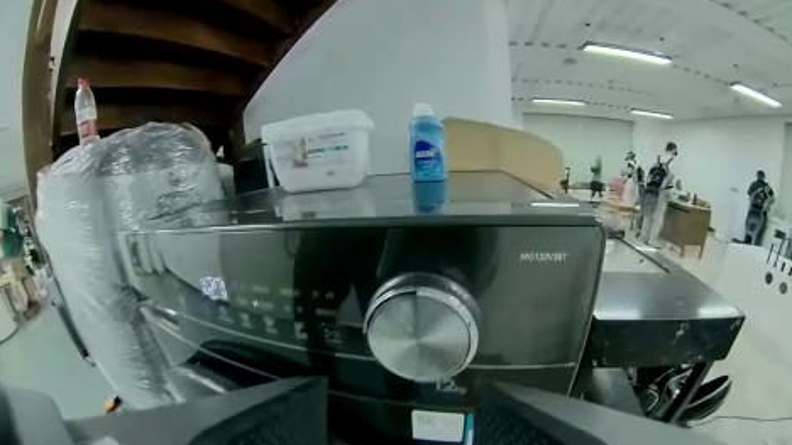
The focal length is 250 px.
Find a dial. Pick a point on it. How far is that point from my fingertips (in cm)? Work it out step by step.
Where the fingertips would meet: at (387, 377), depth ≈ 10.7 cm
Dial: at (422, 327), depth ≈ 12.9 cm
Forward = object depth - fingertip depth = 12.9 - 10.7 = 2.2 cm
Right of the fingertips ≈ 1.7 cm
Down from the fingertips ≈ -1.7 cm
Straight-line distance = sqrt(forward^2 + right^2 + down^2) = sqrt(2.2^2 + 1.7^2 + (-1.7)^2) = 3.3 cm
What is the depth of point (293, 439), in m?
0.068
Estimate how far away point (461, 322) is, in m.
0.124
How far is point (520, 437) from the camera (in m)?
0.063
